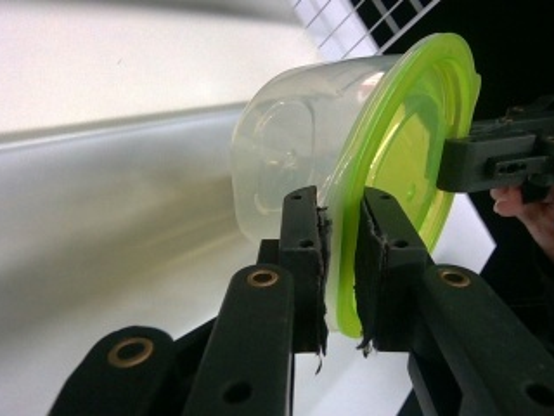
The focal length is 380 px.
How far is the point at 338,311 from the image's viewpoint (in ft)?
0.371

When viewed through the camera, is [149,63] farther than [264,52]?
No

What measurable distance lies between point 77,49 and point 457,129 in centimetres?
20.4

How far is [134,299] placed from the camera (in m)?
0.189

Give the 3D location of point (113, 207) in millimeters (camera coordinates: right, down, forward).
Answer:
(-85, 0, 202)

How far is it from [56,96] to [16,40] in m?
0.033

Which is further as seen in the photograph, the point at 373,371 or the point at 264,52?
the point at 264,52

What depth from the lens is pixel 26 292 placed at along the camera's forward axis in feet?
0.540

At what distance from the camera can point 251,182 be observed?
0.556 feet

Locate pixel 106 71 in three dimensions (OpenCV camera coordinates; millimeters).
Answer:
(-97, -77, 219)

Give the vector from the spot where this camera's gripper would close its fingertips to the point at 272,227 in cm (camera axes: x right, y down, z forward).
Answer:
(-1.9, 0.1, 5.4)

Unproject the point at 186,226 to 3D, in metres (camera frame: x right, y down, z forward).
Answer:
(-0.053, 0.011, 0.224)

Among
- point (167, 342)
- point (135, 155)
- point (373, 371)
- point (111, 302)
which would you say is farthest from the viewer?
point (373, 371)

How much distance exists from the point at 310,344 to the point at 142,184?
16.7cm

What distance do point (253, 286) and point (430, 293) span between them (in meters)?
0.032

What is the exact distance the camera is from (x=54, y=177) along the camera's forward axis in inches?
7.53

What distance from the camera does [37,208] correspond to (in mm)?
181

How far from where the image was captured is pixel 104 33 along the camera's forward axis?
22.9cm

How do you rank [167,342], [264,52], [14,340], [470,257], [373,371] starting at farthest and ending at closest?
[470,257] > [264,52] > [373,371] > [14,340] > [167,342]

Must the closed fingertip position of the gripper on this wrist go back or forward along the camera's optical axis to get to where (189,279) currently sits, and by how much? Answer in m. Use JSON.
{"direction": "forward", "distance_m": 0.098}

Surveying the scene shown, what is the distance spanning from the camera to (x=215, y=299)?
215 mm

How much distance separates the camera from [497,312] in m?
0.059

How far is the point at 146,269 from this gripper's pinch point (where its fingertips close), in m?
0.123

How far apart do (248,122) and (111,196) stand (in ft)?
0.288

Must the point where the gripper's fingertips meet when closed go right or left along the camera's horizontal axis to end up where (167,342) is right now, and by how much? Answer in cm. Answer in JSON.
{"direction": "left", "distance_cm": 3.4}

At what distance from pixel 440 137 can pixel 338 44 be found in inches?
12.68

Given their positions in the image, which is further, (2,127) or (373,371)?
(373,371)
